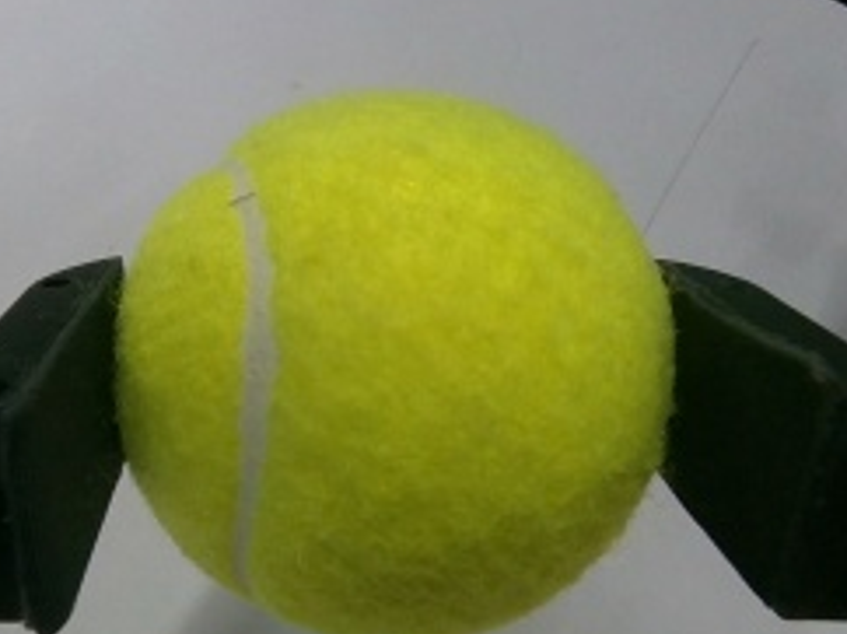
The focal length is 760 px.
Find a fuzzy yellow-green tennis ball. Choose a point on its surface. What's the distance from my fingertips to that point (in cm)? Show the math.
Where the fingertips would meet: pixel (369, 345), depth ≈ 10.8 cm
Fuzzy yellow-green tennis ball: pixel (393, 313), depth ≈ 7.8 cm
Ahead = object depth − fingertip depth = 7.8 − 10.8 = -3.0 cm
Right of the fingertips ≈ 0.1 cm
Down from the fingertips ≈ -0.2 cm
Straight-line distance = √(ahead² + right² + down²) = √((-3.0)² + 0.1² + (-0.2)²) = 3.0 cm
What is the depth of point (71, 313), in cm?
9.1
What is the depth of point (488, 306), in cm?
7.8
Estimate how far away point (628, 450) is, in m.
0.087
